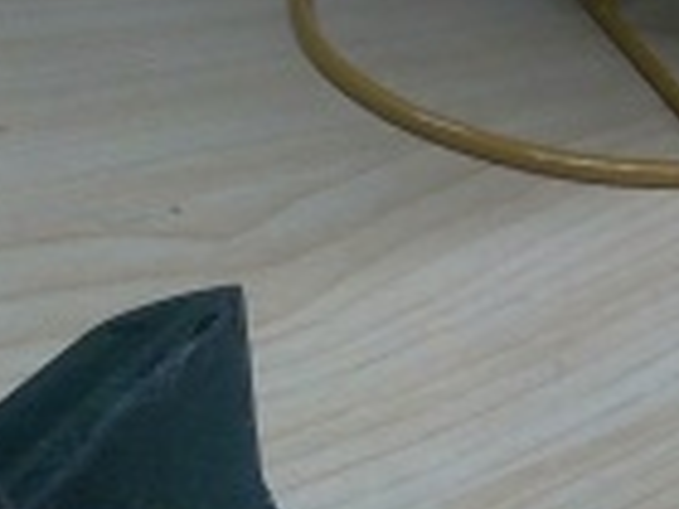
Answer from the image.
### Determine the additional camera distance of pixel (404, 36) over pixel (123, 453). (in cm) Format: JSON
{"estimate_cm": 19.4}

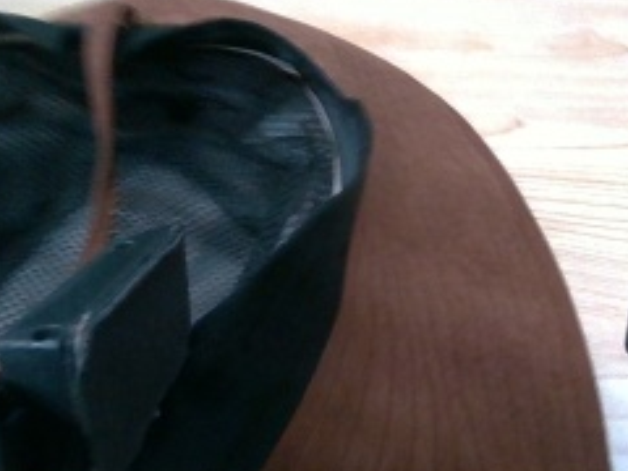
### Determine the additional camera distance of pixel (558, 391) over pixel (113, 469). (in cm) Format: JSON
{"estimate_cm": 9.1}

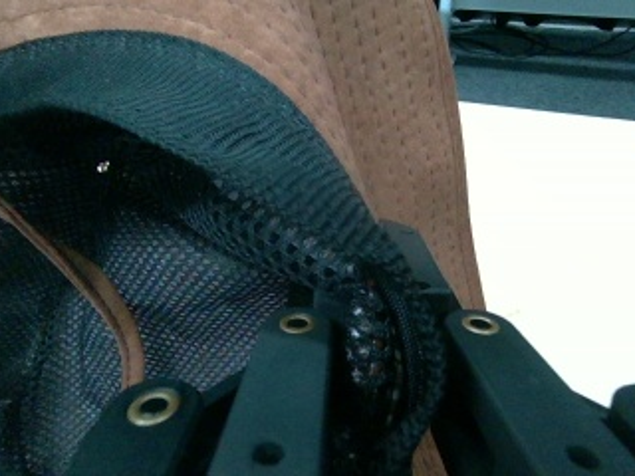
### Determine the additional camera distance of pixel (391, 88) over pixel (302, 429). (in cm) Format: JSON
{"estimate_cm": 8.7}

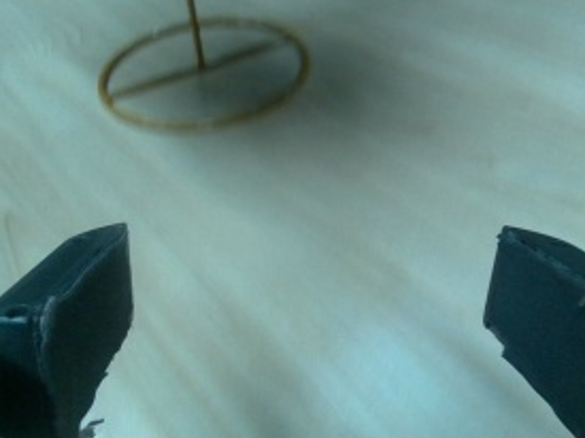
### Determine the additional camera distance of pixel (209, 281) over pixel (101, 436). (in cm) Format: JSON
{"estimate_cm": 4.8}

